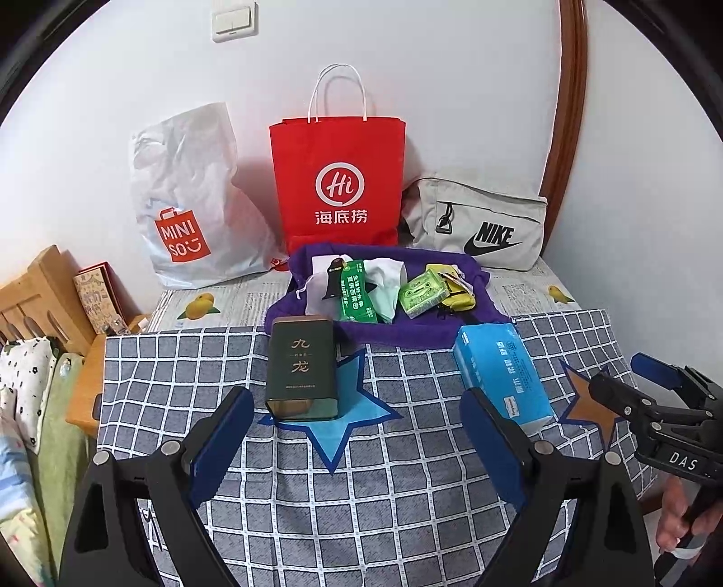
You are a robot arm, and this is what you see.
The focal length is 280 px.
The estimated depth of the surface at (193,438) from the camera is 7 cm.
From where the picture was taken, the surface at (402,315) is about 44 cm away.
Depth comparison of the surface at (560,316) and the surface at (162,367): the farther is the surface at (560,316).
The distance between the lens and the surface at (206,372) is 35 cm.
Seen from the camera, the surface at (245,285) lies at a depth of 49 cm.
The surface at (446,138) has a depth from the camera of 52 cm.
